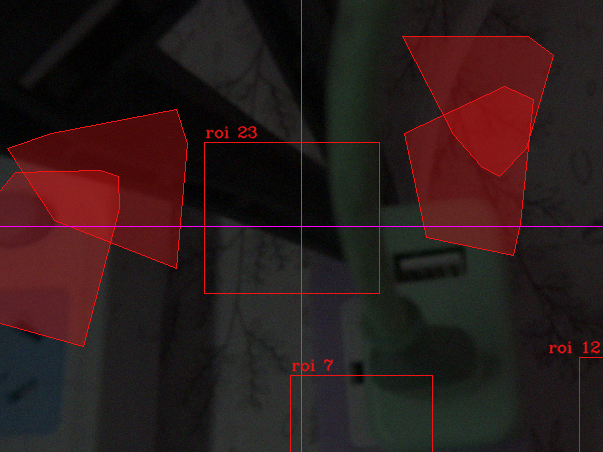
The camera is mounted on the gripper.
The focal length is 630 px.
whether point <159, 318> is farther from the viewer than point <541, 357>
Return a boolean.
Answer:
true
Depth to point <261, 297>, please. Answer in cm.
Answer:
19.6
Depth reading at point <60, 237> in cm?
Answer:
18.6
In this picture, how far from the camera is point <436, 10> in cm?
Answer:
20.7
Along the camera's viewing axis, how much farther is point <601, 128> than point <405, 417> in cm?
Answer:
8.1
